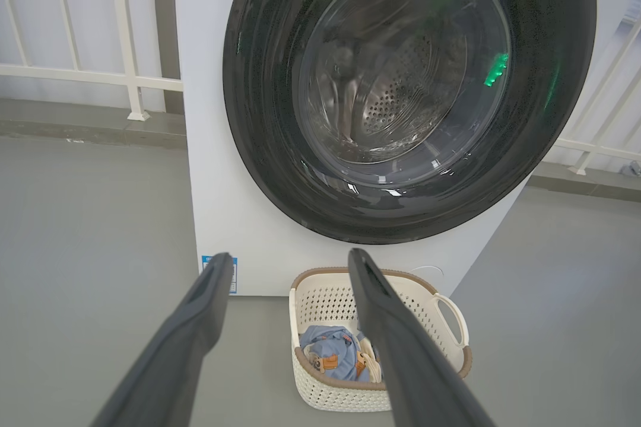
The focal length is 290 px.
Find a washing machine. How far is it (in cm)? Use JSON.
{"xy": [377, 108], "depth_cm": 46.1}
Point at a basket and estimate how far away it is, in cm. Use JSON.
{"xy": [321, 301], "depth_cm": 57.8}
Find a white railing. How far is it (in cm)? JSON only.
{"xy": [129, 79], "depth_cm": 108.0}
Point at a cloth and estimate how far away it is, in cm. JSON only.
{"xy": [343, 360], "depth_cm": 46.3}
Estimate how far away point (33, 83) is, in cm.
114.7
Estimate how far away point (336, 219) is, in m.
0.477
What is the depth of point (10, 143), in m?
1.038
